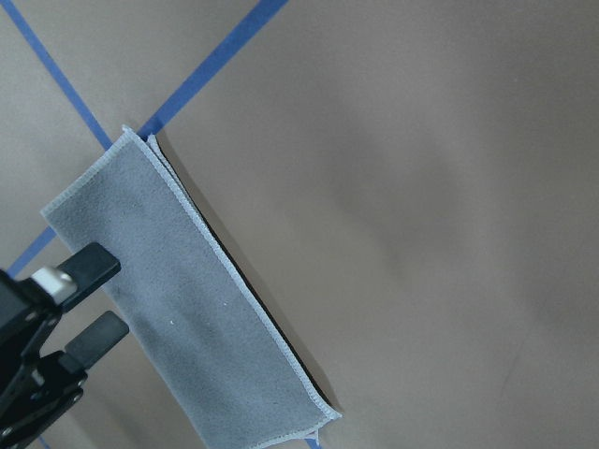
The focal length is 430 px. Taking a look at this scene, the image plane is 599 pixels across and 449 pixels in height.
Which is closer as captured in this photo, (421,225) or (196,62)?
(421,225)

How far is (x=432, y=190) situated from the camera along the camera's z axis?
0.725 ft

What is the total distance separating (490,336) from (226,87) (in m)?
0.203

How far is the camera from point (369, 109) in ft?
0.722

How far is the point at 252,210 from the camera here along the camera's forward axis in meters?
0.272

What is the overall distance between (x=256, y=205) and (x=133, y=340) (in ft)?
0.632

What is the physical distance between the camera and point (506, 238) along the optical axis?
21.4 cm

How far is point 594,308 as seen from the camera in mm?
209

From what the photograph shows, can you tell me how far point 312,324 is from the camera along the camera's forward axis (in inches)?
11.14

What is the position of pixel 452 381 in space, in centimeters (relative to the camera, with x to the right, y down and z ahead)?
(9.0, 9.4, 25.5)

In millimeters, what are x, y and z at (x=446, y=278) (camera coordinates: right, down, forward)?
(80, 30, 235)

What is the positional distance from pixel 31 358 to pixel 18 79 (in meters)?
0.213

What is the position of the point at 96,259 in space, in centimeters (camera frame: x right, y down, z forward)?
(-12.3, 2.2, 26.2)

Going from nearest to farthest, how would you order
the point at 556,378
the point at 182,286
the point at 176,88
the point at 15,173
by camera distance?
the point at 556,378 → the point at 176,88 → the point at 182,286 → the point at 15,173

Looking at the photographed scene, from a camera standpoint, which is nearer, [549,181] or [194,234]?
[549,181]

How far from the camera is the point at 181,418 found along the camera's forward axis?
0.384 metres

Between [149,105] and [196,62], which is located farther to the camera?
[149,105]

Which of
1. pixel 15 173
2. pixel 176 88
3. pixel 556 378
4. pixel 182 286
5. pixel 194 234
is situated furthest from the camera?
pixel 15 173

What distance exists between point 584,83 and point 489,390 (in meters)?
0.169

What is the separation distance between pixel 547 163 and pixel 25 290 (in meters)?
0.255

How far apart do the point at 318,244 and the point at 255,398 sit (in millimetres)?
147

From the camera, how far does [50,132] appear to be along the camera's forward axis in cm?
32.4

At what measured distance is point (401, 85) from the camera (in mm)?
209
